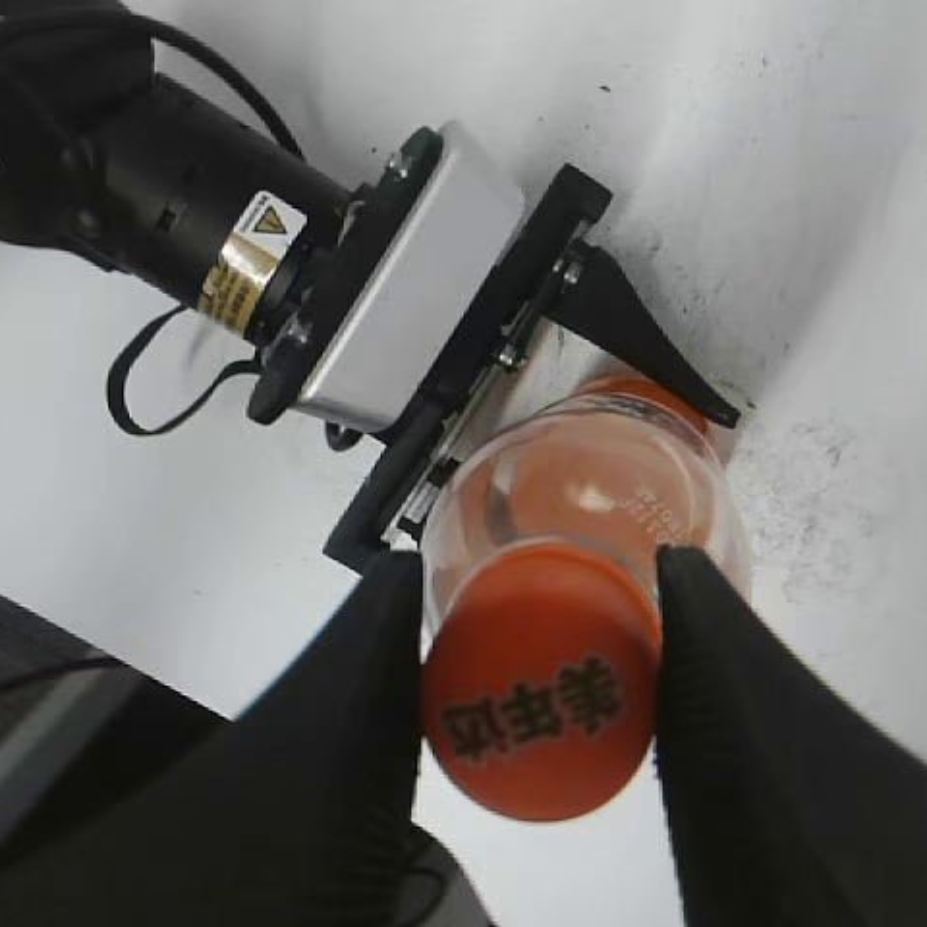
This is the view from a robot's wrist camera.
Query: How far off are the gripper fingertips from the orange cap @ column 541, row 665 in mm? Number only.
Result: 14
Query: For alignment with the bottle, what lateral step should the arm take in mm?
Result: left 5
